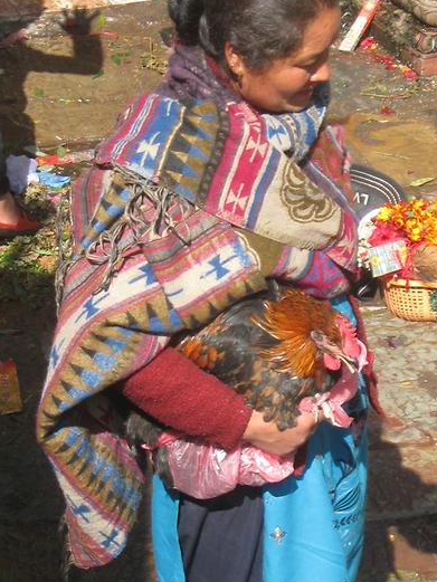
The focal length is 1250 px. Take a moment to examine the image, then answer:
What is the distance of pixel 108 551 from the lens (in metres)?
2.65

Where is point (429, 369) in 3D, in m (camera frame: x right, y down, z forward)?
(0.81, 0.30, 4.75)

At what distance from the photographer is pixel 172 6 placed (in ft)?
7.94

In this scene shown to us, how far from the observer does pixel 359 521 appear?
2782 millimetres

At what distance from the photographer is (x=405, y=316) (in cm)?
400

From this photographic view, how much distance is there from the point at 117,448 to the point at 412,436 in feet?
6.68

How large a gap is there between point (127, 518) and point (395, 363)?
2325mm

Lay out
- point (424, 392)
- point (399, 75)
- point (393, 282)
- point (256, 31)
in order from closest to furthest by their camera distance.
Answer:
1. point (256, 31)
2. point (393, 282)
3. point (424, 392)
4. point (399, 75)

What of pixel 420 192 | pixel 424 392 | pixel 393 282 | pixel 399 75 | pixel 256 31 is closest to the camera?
pixel 256 31

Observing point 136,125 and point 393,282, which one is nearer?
point 136,125

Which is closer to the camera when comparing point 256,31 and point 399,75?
point 256,31

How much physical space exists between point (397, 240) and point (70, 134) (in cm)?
339

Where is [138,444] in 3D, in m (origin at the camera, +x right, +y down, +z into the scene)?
(-0.17, 0.32, 2.59)

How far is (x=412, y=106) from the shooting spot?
677 centimetres

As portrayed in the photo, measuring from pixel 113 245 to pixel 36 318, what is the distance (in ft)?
9.33

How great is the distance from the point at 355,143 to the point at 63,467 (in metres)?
4.19

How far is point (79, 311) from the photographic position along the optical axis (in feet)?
7.70

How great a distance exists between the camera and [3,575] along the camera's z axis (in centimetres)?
390

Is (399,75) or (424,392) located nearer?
(424,392)

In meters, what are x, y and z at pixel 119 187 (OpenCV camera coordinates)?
(-0.18, -0.19, 2.33)

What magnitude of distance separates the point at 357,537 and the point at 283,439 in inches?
20.3

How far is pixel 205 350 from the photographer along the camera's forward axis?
2.36m

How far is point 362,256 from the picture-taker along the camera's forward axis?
2.84m
